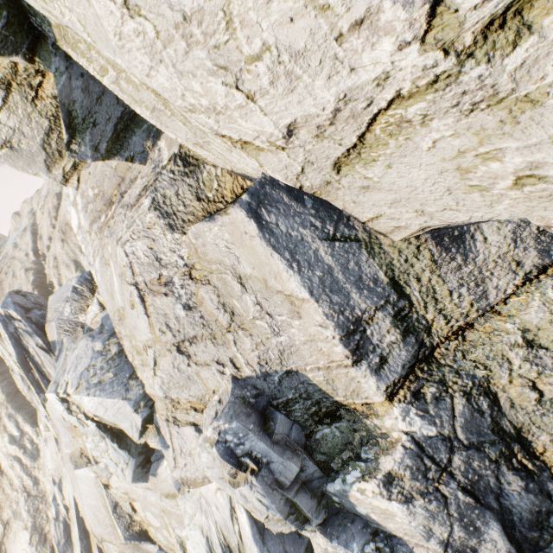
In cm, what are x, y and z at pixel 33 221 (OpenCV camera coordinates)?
(-3216, -726, 3656)

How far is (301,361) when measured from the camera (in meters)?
6.78

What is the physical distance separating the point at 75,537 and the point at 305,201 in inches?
924

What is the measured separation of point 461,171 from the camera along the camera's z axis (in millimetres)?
3691

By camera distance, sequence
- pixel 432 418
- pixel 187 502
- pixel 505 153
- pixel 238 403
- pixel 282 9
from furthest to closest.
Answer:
pixel 187 502
pixel 238 403
pixel 432 418
pixel 505 153
pixel 282 9

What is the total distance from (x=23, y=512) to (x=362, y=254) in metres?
29.0

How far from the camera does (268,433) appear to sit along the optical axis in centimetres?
702

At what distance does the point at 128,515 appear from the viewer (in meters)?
12.7

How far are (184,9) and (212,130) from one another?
65.7 inches

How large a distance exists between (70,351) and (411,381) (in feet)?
43.8

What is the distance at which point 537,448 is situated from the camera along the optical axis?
595 centimetres

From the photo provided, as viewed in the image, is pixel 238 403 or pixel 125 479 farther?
pixel 125 479

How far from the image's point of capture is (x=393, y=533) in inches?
270

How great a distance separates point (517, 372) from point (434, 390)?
64.5 inches

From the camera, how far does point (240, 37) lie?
3.34 metres

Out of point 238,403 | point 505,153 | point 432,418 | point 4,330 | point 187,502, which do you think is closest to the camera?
point 505,153

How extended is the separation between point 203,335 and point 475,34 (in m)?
7.71

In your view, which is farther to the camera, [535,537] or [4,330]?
[4,330]

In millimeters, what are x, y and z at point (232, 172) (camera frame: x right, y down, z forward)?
(-1058, -2476, 6574)

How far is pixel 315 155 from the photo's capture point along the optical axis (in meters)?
4.71

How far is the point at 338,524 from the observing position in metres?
7.28

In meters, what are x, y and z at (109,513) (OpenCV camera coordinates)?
(-8.13, 11.53, 13.44)
